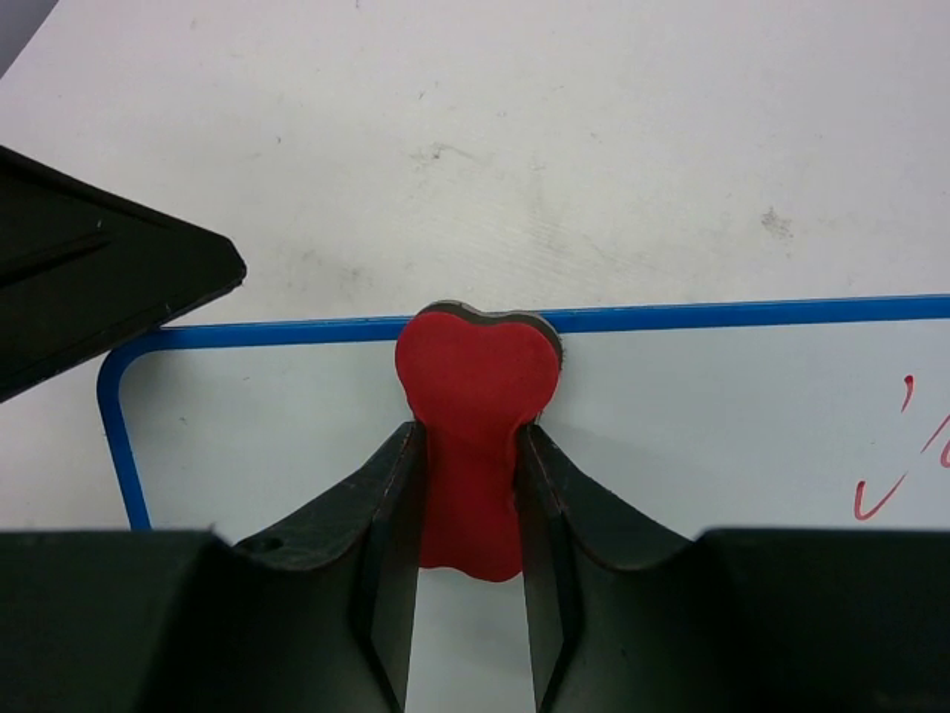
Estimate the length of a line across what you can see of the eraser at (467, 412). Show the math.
Actual span ≈ 6.5 cm
Opposite edges: (437, 566), (486, 315)
Apparent span = √((486 − 437)² + (566 − 315)²) = 256 px
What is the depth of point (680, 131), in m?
0.338
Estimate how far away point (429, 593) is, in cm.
17.2
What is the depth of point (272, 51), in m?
0.367
